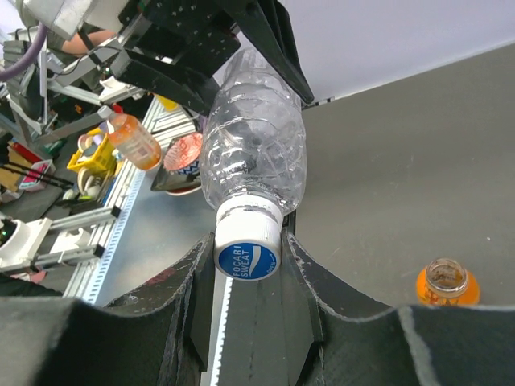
**Give me the width of the white cap at x=247, y=235, please.**
1.1 in.

**When you look at this picture and think about how far things are from the camera, which would you say is nearer, the white cap at x=247, y=235 or the squat orange bottle at x=444, y=283?
A) the squat orange bottle
B) the white cap**
B

